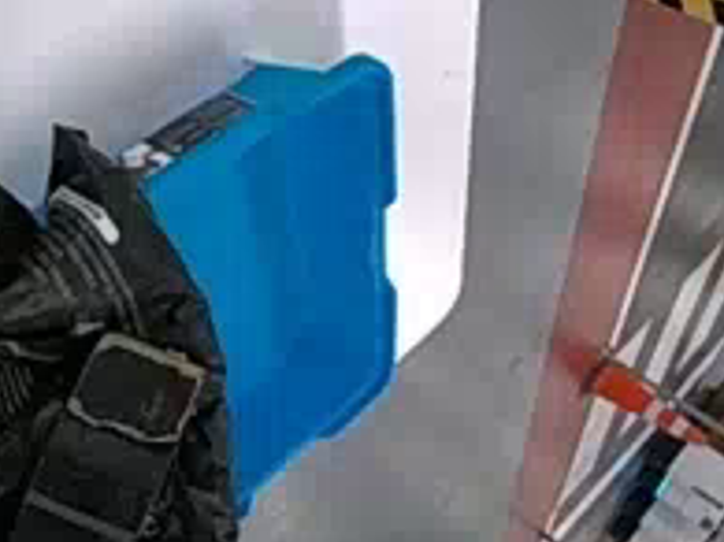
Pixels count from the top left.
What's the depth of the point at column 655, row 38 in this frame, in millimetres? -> 2968 millimetres
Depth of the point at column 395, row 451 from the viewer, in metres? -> 3.239 metres
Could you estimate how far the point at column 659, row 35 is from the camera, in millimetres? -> 2974 millimetres
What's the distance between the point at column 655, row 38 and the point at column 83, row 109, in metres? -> 2.917 metres
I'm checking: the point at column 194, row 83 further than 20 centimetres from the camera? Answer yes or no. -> Yes
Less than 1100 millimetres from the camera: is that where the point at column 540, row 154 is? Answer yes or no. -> No
